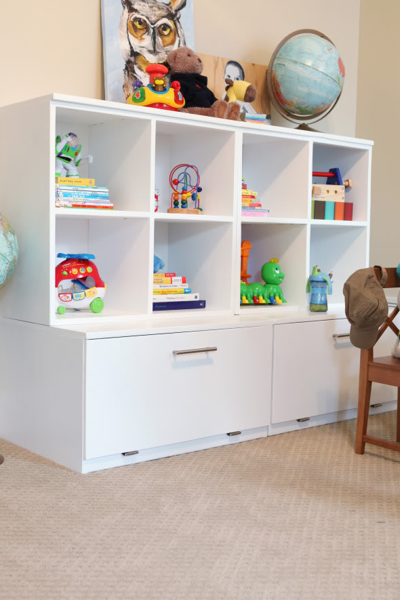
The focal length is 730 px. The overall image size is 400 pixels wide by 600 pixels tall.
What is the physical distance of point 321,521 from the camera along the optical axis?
74.4 inches

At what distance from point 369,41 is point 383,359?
197 cm

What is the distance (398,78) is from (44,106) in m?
2.04

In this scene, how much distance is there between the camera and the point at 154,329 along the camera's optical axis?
228 cm

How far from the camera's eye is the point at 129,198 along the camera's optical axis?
8.41 ft

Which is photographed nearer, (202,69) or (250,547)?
(250,547)

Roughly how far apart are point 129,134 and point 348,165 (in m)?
1.20

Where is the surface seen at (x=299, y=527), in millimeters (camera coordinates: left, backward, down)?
(-252, -1845, 576)

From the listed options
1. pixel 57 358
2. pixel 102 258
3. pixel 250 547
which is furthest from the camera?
pixel 102 258

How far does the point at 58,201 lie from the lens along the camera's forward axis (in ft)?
7.76

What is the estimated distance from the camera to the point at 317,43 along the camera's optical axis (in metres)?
3.07

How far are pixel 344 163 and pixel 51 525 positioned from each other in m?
2.19

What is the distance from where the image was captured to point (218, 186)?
2.79 m

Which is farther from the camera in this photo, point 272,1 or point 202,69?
point 272,1

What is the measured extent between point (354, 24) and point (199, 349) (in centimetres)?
222

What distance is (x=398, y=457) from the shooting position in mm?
2481

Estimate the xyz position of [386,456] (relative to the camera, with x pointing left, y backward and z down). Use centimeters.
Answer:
(-63, -248, 53)

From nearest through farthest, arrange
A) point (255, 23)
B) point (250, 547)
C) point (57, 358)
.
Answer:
point (250, 547), point (57, 358), point (255, 23)

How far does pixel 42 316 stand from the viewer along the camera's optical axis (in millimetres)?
2313

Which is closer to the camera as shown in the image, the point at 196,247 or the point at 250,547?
the point at 250,547

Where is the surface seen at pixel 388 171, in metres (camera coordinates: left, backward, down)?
(-0.94, -3.62, -0.64)

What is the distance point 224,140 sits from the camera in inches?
109

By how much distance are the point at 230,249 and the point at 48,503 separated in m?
1.21
